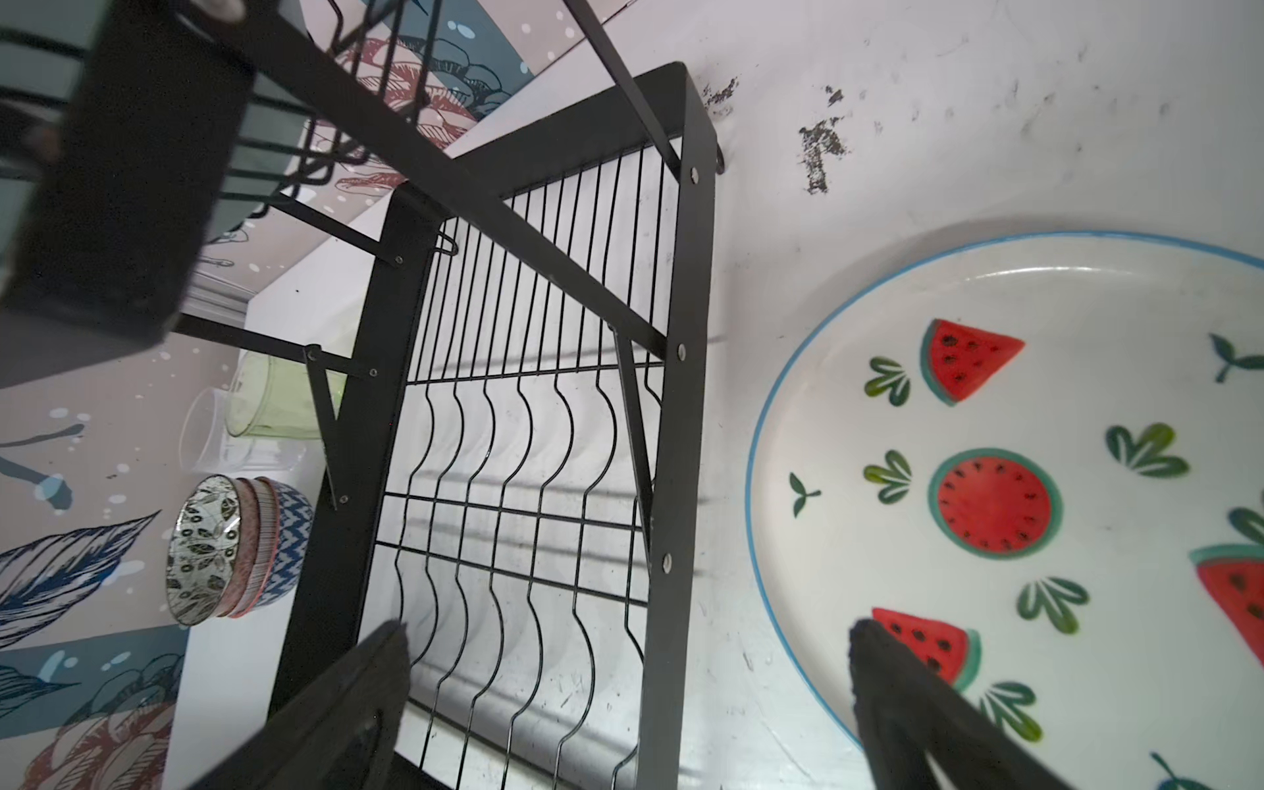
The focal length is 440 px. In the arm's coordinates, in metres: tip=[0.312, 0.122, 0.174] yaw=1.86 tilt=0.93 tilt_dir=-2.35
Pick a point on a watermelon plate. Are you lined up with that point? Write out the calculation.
Watermelon plate: at (991, 479)
Spot straight below the gripper: (783, 586)
Error right in the picture ≈ 0.084 m
Error up in the picture ≈ 0.040 m
Picture right, in the arm's axes = (cos(yaw), sin(yaw)) = (cos(1.86), sin(1.86)) = (-0.285, 0.958)
Picture up, in the arm's axes = (-sin(yaw), cos(yaw)) = (-0.958, -0.285)
Move = error right * picture right + error up * picture up = 0.084 * (-0.285, 0.958) + 0.040 * (-0.958, -0.285) = (-0.062, 0.069) m
Target = tip + move = (0.312, 0.122) + (-0.062, 0.069) = (0.250, 0.191) m
Length of the move = sqrt((-0.062)^2 + 0.069^2) = 0.093 m
Lined up (within 0.02 m)? 0.093 >= 0.02, so no
